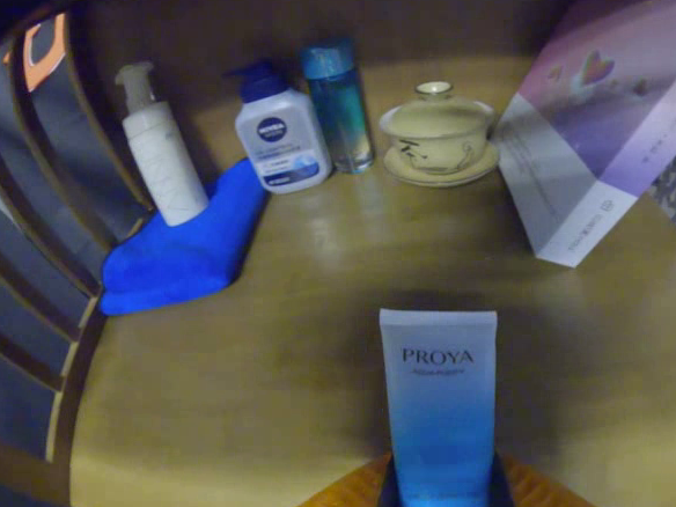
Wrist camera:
Query: Camera-to-blue-and-white cosmetic tube at [439, 434] range? Round it.
Result: about 10 centimetres
Query: What's the distance from my viewpoint to the wooden countertop at [254, 399]? Round it.
Result: about 18 centimetres
Query: Compute the depth of the white-and-blue pump bottle at [277, 133] in camera coordinates. Round it.
Result: about 29 centimetres
Query: Seen from the camera, which is farther off, the blue cloth at [184, 249] or the surface at [526, 486]?
Result: the blue cloth at [184, 249]
Query: What's the camera's distance to the white pump bottle at [161, 151]? Round it.
Result: about 30 centimetres
Query: Identify the one closer to the camera: the surface at [374, 191] or the surface at [502, 442].
Result: the surface at [502, 442]
Query: The saucer at [442, 179] is how far from the camera? Round it.
Result: about 25 centimetres
Query: Give an estimate of the distance between the white pump bottle at [161, 151] and the white-and-blue pump bottle at [277, 133]. Round it.
Result: about 11 centimetres
